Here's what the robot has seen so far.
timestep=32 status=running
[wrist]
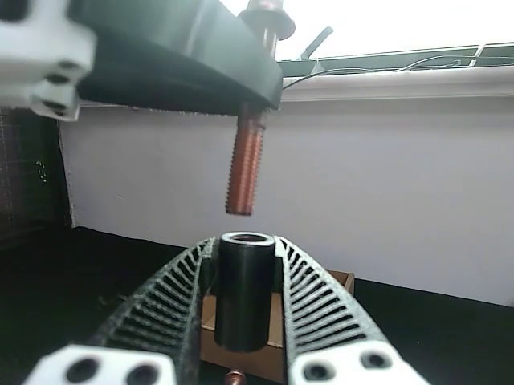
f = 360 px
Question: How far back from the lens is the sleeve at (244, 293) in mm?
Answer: 121 mm

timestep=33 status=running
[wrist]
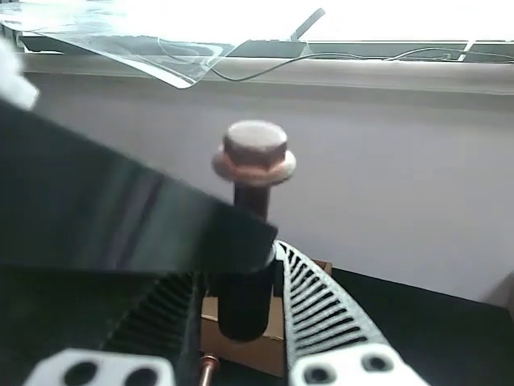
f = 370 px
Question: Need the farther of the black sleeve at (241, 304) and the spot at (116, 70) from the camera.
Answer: the spot at (116, 70)

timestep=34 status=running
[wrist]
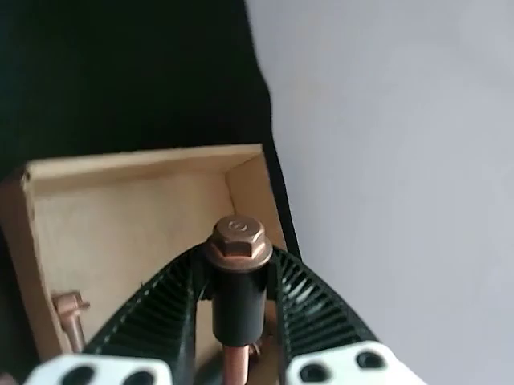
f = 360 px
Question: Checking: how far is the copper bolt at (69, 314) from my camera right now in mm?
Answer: 187 mm

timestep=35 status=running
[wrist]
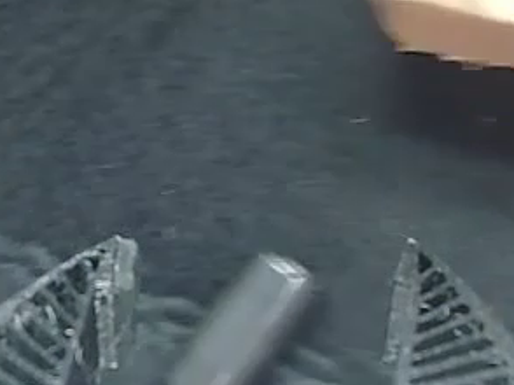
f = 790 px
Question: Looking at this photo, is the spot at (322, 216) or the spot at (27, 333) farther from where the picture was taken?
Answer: the spot at (322, 216)

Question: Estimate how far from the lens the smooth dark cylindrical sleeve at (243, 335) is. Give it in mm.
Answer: 181 mm

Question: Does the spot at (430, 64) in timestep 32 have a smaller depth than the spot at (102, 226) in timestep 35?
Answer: no

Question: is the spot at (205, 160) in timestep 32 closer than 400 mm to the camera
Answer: no

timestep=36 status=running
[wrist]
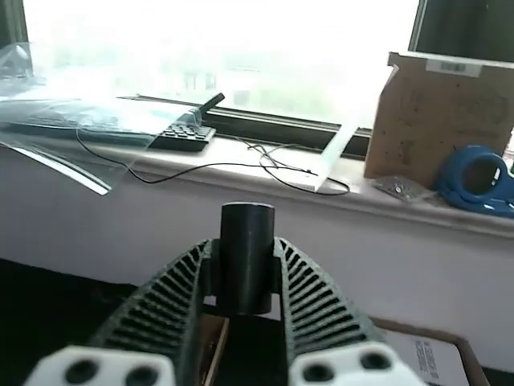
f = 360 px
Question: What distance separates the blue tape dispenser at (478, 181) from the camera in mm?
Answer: 536 mm

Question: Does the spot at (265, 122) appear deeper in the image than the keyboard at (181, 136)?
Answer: yes

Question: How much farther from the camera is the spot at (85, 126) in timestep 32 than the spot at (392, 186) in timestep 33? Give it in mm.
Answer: 237 mm

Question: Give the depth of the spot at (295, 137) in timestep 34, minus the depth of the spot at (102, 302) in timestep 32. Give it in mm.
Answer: -129 mm

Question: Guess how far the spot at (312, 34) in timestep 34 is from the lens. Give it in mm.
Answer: 328 mm

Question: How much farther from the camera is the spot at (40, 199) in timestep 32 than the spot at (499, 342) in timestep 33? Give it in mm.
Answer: 330 mm

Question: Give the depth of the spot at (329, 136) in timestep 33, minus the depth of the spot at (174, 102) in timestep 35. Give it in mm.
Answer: 287 mm

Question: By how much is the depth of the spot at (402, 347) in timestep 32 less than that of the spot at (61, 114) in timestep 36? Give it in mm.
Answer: 249 mm

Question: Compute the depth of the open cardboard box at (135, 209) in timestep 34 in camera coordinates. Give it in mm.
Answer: 239 mm

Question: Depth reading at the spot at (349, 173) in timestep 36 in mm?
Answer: 614 mm

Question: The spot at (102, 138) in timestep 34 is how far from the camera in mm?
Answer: 237 mm

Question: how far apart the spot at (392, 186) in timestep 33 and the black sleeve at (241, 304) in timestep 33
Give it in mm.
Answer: 390 mm

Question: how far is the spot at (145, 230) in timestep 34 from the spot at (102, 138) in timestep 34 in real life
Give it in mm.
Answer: 66 mm

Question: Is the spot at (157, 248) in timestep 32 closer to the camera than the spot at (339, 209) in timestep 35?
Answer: no

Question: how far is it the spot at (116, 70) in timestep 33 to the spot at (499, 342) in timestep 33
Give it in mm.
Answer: 617 mm

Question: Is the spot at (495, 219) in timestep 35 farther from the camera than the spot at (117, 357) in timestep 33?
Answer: yes

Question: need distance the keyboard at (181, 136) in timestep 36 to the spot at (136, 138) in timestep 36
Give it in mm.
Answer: 73 mm

